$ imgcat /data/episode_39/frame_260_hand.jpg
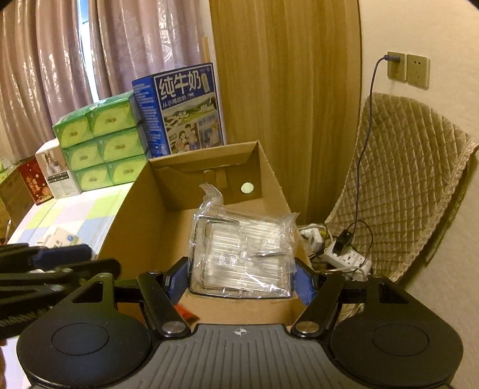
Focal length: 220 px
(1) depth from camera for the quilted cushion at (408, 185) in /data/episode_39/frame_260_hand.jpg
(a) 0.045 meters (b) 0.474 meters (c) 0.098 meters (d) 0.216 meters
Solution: (b)
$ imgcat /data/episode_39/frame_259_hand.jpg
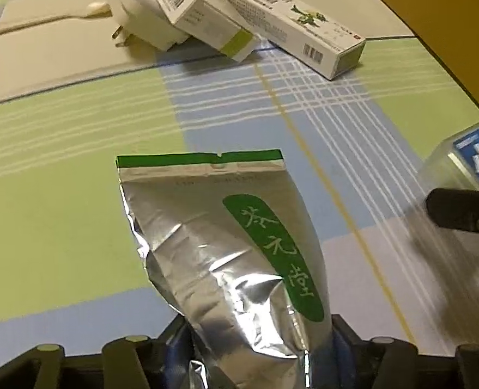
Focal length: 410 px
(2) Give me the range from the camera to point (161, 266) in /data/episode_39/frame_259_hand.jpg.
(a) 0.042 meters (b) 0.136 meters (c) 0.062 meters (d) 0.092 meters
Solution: (b)
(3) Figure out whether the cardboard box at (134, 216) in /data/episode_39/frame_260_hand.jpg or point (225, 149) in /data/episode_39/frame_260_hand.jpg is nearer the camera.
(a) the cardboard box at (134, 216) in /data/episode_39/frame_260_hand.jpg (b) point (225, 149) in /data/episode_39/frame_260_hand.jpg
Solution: (a)
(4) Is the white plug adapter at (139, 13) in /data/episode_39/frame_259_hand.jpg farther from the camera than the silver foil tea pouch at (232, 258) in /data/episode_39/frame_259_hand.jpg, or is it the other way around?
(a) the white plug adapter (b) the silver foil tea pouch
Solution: (a)
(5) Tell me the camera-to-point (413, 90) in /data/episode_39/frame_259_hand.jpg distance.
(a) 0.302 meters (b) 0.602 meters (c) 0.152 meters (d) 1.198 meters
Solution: (a)
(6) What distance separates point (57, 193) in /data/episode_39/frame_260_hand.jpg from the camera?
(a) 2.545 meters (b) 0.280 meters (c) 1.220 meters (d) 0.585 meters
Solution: (d)
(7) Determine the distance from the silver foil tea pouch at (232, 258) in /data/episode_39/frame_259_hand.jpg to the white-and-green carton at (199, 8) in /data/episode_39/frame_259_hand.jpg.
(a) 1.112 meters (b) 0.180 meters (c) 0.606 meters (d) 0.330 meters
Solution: (b)
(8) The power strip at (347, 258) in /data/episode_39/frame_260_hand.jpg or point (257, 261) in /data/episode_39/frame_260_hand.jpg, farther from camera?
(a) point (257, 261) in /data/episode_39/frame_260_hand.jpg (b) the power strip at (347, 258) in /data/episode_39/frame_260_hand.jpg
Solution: (b)
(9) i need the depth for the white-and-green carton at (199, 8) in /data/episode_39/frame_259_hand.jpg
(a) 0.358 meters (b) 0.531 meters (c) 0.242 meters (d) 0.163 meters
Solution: (c)
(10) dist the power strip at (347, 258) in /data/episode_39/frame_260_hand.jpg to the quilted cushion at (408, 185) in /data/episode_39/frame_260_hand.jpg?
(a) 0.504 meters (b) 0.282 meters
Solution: (b)
